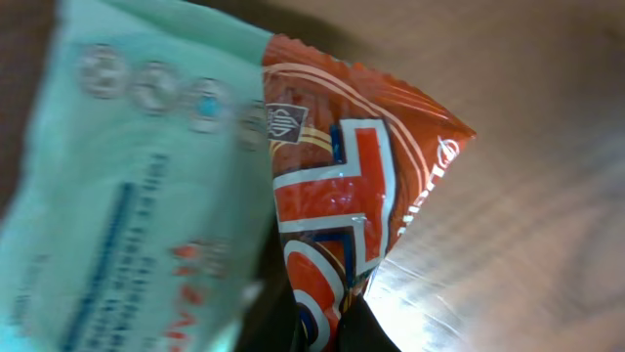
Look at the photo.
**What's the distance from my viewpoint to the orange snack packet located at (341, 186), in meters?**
Approximately 0.073 m.

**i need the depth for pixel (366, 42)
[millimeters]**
The camera is 116 mm from pixel (366, 42).

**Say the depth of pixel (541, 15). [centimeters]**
Maybe 12.7 cm.

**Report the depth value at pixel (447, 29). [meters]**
About 0.121 m from the camera.

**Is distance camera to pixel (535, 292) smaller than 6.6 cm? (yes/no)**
No.

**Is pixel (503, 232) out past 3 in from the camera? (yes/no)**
Yes.

